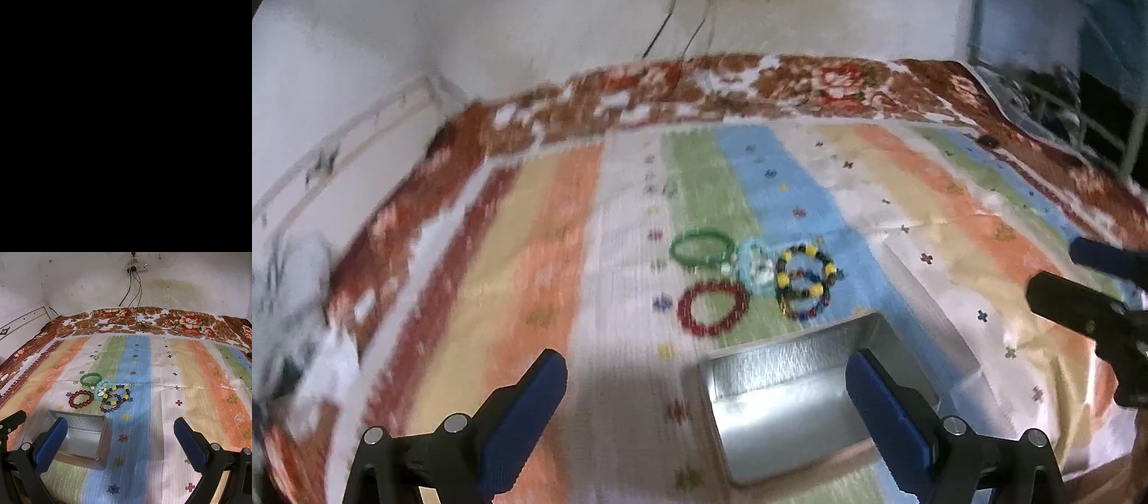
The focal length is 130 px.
lens-to-open metal tin at (x=80, y=436) distance: 27.3 centimetres
lens-to-striped bedspread at (x=196, y=381) distance: 40.0 centimetres
lens-to-spot at (x=60, y=311) distance: 113.5 centimetres
lens-to-spot at (x=182, y=460) distance: 20.8 centimetres
lens-to-spot at (x=155, y=472) distance: 19.7 centimetres
lens-to-spot at (x=99, y=306) distance: 107.0 centimetres
farther target (the spot at (x=32, y=411), the spot at (x=118, y=286)): The spot at (x=118, y=286)
est. distance the open metal tin at (x=80, y=436) to the spot at (x=54, y=419): 7.7 centimetres
